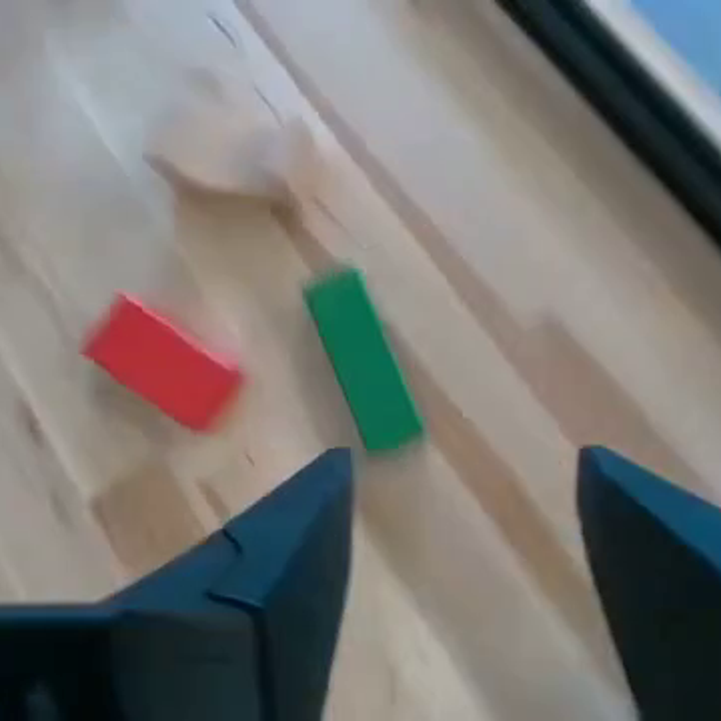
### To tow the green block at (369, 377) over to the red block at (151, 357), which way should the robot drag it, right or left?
Left

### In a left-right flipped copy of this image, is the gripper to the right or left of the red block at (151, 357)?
Left

